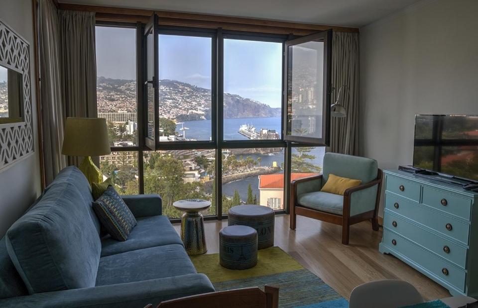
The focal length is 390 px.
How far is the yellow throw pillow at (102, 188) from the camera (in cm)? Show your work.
Edge pixels: (91, 191), (113, 185)
Real span ≈ 18.5 cm
Span in the image = √((113 - 91)² + (191 - 185)²) = 23 px
Distance = focal length · real span / span in the image = 390 · 18.5 / 23 = 313.7 cm
